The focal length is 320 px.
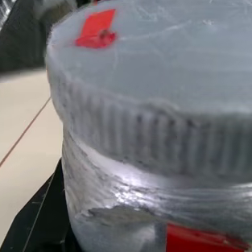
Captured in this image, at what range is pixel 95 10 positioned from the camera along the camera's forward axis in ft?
0.209

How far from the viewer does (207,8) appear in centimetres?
6.2

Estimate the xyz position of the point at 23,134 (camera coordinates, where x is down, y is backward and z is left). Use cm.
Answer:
(0.9, -37.5, 11.7)

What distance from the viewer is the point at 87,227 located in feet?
0.193

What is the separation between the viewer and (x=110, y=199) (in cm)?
5.5

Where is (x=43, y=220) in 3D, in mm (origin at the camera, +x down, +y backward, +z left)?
(19, -64, 16)

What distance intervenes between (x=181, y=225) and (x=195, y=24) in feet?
0.118

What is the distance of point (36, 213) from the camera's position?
0.066 m

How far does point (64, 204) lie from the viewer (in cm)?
6.8

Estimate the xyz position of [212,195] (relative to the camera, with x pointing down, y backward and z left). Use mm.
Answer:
(11, -52, -14)

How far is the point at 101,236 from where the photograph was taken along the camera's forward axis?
0.058 metres

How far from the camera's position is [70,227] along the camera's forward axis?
0.063m

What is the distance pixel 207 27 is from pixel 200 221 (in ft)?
0.113

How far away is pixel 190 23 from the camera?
2.30 inches

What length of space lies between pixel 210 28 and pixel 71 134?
1.24 inches
